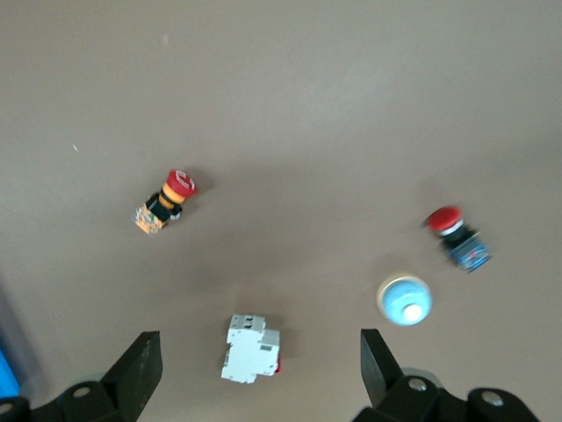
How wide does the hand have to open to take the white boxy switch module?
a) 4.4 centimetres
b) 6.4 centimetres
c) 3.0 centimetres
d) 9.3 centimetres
b)
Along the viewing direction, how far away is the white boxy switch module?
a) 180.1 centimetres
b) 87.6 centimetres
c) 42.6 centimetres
c)
